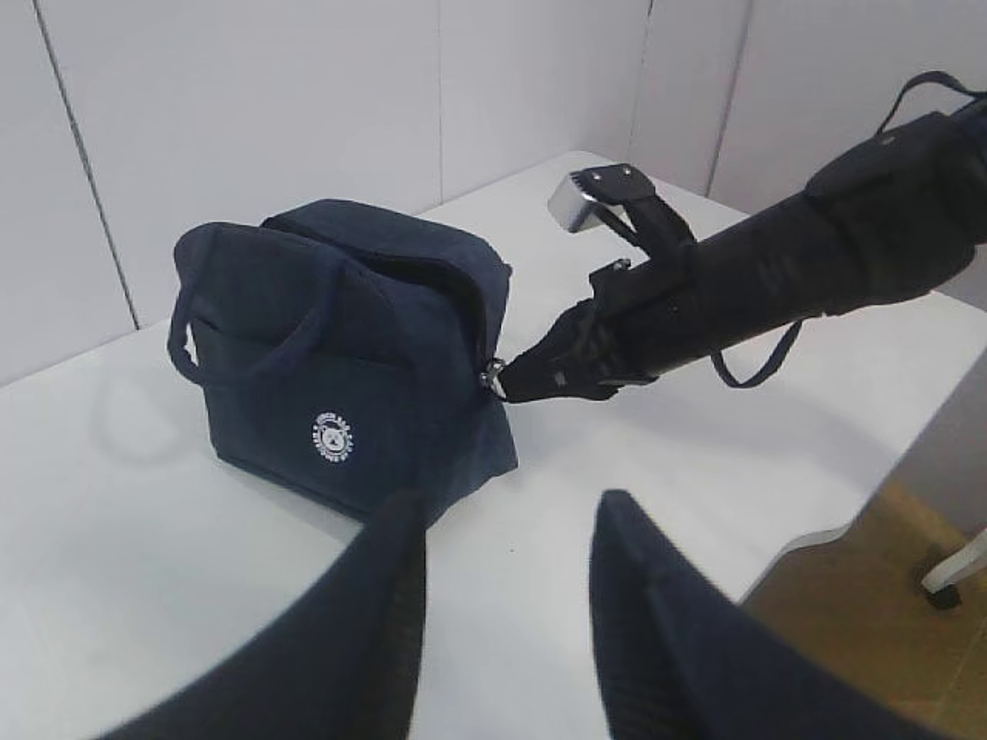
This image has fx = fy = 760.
is the bag at (344, 319) over 100mm wide
(1) No
(2) Yes
Answer: 2
Could you estimate how far the round white logo at (330, 430) is from the camera?
(1) 821mm
(2) 474mm
Answer: 2
Please report the distance between the lens and the bag at (344, 319).
(1) 438mm
(2) 137mm
(3) 245mm
(4) 76mm
Answer: 1
